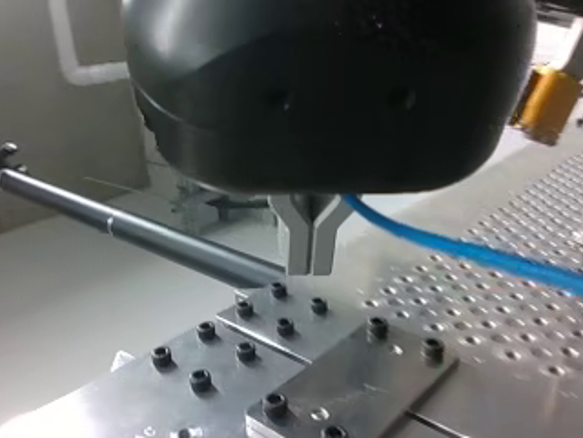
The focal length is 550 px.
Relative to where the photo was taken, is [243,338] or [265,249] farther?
[265,249]

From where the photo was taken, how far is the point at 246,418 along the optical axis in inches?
8.96

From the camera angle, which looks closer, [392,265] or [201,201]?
[392,265]

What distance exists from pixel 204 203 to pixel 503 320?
1.950 meters

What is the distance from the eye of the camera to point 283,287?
332 mm

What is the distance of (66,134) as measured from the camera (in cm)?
239.2

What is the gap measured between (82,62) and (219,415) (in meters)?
2.387

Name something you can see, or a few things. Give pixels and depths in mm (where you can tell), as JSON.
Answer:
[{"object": "bolted metal plate", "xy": [332, 365], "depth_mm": 259}, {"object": "dark rod", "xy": [141, 232], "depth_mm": 517}, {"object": "cable", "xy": [505, 265]}]

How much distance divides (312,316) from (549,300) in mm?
137

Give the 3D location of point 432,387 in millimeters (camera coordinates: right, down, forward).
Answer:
(64, 76, 251)

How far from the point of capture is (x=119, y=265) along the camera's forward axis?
197.3 cm

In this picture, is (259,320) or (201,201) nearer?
(259,320)

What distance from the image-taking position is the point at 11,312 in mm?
1670

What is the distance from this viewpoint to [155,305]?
1.698 m

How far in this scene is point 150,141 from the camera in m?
2.738

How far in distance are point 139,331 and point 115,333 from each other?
0.221 feet

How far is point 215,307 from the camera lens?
66.35 inches

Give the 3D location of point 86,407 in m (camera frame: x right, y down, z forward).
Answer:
(-0.090, 0.083, 0.238)
